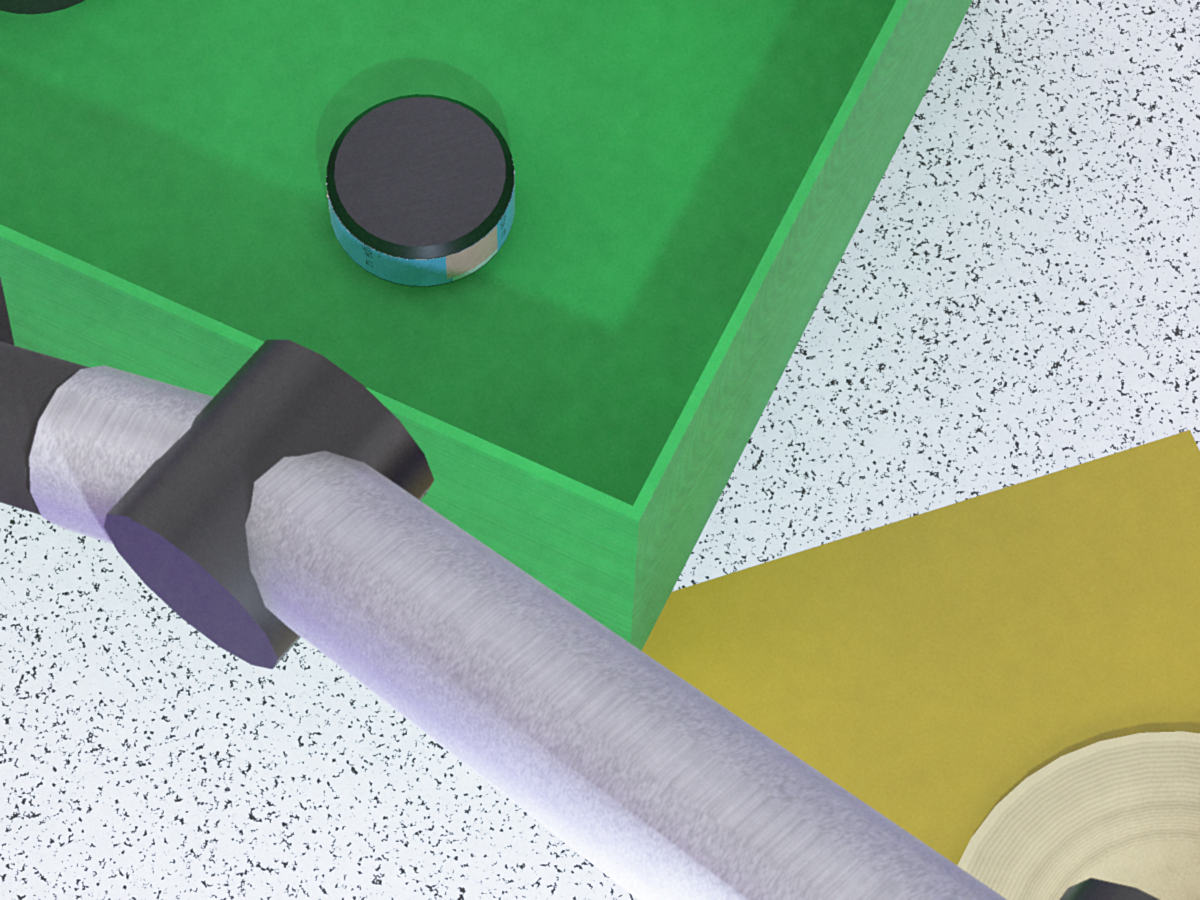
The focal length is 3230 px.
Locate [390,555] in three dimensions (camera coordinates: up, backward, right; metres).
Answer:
(-0.029, -0.878, -0.057)

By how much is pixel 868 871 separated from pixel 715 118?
0.81m

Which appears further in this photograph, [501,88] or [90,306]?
[501,88]

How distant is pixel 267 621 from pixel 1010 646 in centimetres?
55.1

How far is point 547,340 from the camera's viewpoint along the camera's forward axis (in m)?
1.46

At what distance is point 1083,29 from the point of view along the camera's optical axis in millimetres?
1534

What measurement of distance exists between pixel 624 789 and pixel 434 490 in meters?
0.53

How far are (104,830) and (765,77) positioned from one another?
0.47 meters

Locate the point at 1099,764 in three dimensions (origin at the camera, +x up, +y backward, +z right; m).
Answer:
(-0.133, -1.364, 0.211)

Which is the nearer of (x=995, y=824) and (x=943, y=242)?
(x=995, y=824)

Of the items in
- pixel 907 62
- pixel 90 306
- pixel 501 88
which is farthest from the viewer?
pixel 501 88

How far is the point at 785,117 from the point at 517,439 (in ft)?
0.68

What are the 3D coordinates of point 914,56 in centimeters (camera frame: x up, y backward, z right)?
(17.4, -142.7, 13.9)

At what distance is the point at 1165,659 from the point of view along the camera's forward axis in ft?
4.59

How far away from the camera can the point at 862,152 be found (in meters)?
1.40

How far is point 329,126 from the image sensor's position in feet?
4.93

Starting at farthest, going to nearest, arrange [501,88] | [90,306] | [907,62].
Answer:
[501,88] > [907,62] > [90,306]

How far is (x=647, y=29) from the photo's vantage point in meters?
1.53

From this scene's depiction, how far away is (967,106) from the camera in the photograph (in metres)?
1.51

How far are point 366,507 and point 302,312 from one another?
0.57 m

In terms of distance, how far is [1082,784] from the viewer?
1.36 metres

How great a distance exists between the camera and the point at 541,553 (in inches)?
51.74
